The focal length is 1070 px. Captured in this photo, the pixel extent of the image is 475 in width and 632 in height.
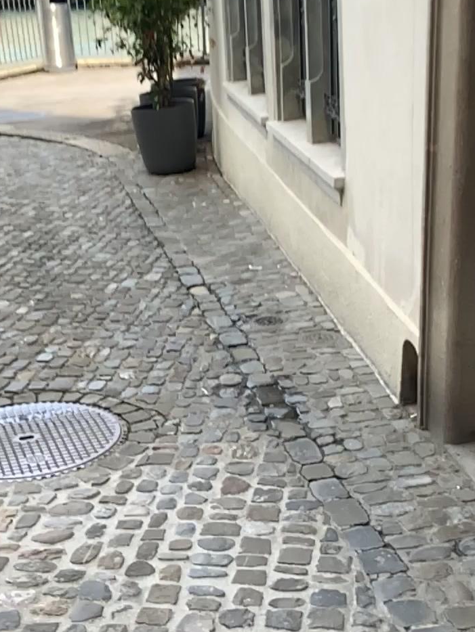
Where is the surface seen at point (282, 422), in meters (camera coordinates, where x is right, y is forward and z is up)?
(0.17, 3.97, -0.40)

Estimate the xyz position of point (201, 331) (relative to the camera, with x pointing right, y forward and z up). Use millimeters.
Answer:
(-166, 4980, -72)

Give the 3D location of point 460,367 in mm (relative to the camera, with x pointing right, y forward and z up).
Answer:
(756, 3620, -172)

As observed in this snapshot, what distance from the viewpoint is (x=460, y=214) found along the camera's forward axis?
11.4 ft

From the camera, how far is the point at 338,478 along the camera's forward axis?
351cm

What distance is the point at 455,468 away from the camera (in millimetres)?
3525

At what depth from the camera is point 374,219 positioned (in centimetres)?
439

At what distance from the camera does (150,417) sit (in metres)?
4.07

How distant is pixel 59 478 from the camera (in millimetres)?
3590

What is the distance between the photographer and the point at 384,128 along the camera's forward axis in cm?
427

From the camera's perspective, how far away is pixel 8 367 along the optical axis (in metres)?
4.67

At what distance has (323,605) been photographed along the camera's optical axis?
2789 mm
